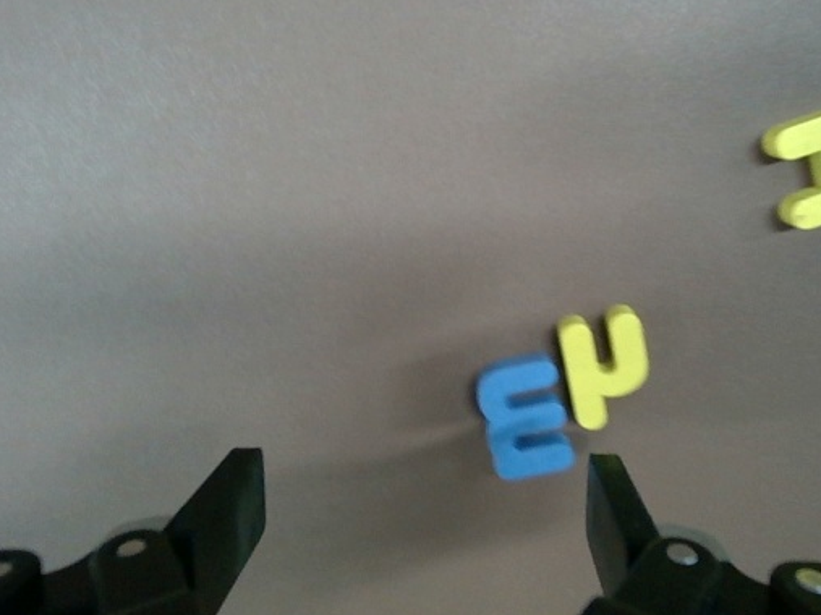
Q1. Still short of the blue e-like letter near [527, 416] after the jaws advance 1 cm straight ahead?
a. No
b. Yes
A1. b

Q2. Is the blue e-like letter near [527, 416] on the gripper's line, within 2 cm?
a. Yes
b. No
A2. b

